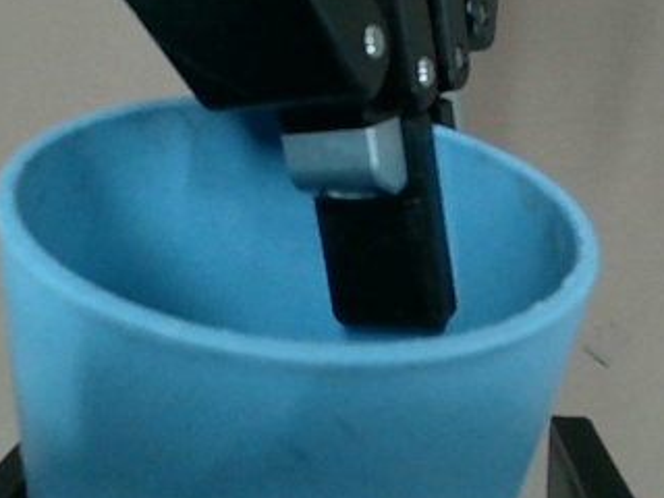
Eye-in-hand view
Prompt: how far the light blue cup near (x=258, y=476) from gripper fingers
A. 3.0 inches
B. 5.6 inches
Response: A.

